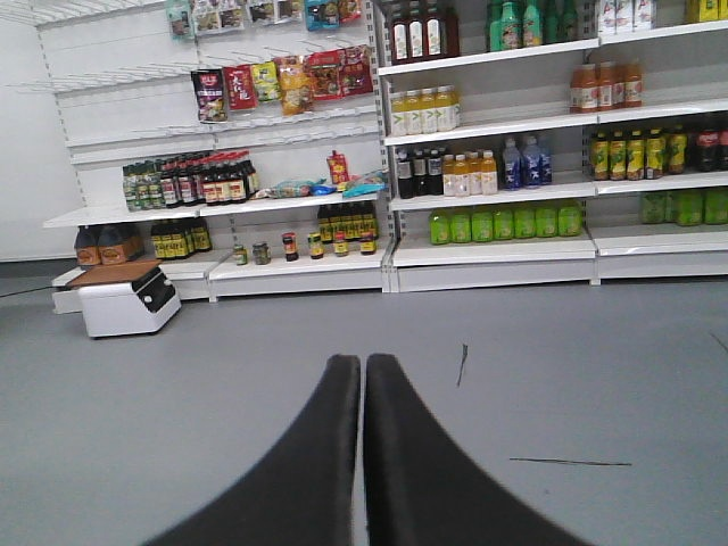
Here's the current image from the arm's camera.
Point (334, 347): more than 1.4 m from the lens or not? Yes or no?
Yes.
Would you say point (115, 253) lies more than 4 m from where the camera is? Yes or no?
No.
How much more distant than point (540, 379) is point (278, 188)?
0.92 m.
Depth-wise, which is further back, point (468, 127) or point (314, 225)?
Point (314, 225).
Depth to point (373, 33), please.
2.63 m.
